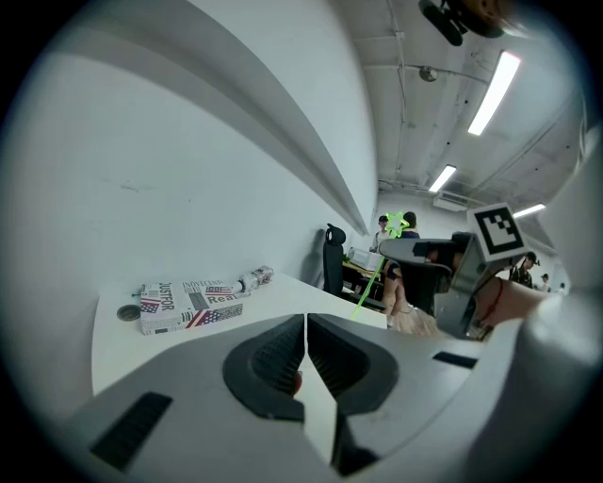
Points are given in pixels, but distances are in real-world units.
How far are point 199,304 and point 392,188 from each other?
4990mm

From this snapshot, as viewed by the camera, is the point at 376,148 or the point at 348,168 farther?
the point at 376,148

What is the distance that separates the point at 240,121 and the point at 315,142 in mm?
376

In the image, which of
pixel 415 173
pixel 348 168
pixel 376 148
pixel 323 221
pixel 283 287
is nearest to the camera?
pixel 283 287

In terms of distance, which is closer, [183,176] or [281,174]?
[183,176]

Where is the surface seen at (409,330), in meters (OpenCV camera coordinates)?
(1.583, 1.319, 1.611)

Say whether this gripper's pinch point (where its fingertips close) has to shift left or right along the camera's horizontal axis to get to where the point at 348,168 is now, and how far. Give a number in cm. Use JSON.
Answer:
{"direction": "right", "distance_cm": 35.7}

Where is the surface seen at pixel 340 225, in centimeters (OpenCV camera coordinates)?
(48.8, -20.5, 178.5)

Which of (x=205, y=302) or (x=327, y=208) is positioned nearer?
(x=205, y=302)

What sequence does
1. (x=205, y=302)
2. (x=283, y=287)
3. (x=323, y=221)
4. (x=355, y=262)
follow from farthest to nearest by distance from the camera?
(x=355, y=262) → (x=323, y=221) → (x=283, y=287) → (x=205, y=302)

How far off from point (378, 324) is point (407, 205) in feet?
15.509

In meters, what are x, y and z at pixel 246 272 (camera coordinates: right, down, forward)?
(-0.255, 0.138, 0.614)

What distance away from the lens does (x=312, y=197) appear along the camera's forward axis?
3.260 feet

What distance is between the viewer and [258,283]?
546mm

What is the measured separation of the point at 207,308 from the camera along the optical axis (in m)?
0.294

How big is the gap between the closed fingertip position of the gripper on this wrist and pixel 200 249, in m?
0.464

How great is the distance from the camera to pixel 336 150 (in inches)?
30.74

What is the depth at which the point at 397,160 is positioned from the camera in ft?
8.300

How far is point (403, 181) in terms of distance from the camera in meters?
3.499

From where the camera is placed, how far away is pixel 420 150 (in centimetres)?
215.2

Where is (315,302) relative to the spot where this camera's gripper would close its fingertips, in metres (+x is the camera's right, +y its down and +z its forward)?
(0.044, 0.195, 0.447)

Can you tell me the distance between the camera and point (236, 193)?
493 mm

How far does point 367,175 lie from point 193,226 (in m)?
2.287

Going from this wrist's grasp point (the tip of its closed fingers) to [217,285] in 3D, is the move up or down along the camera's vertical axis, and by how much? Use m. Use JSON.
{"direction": "down", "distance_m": 0.090}

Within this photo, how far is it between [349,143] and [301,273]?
1091mm

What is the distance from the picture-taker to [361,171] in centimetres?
148.1

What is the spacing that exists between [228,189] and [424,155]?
12.398 feet
